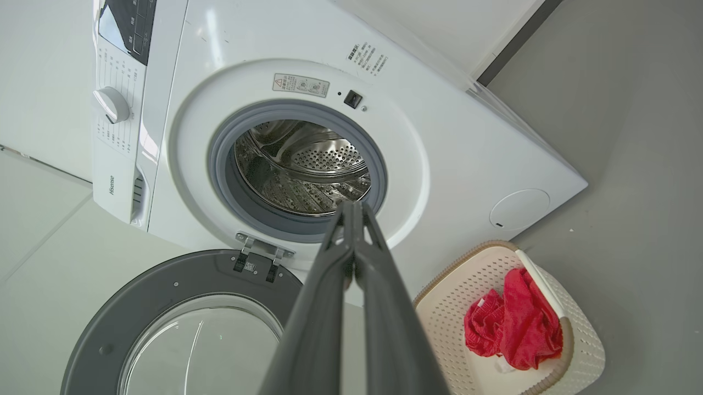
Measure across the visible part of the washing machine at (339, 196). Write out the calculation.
Actual span: about 97.2 cm
Edge pixels: (94, 196), (572, 196)
Span in the image = 572 - 94 = 478 px
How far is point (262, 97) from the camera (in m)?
0.42
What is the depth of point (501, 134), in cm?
43.2
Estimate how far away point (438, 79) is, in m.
0.38
